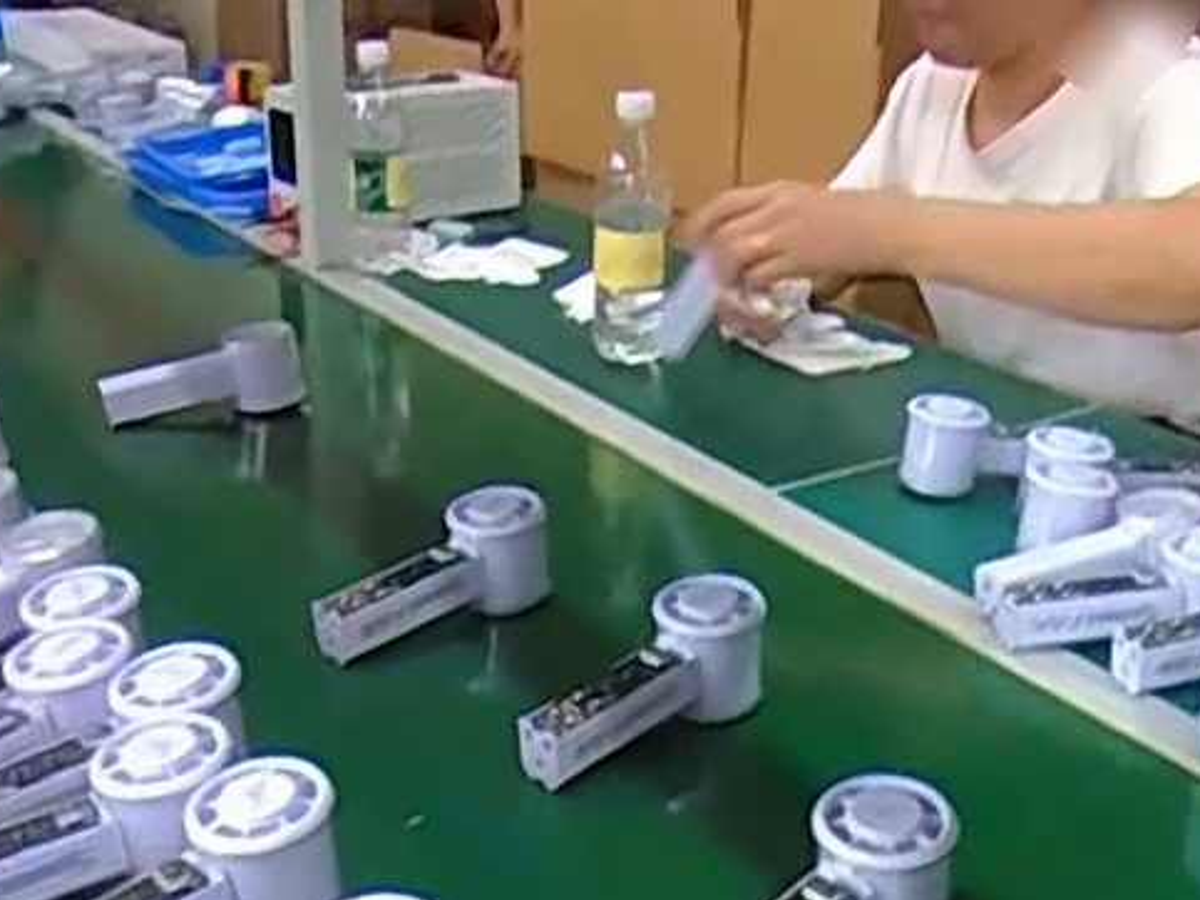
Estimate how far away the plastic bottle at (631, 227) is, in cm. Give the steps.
Edges: (635, 89), (629, 365)
Real size ~ 23.6 cm
Size in the image = sqrt((635 - 629)**2 + (365 - 89)**2) = 276 px
Focal length ~ 1580 px
Depth = focal length * real size / size in the image = 1580 * 23.6 / 276 = 135.1 cm
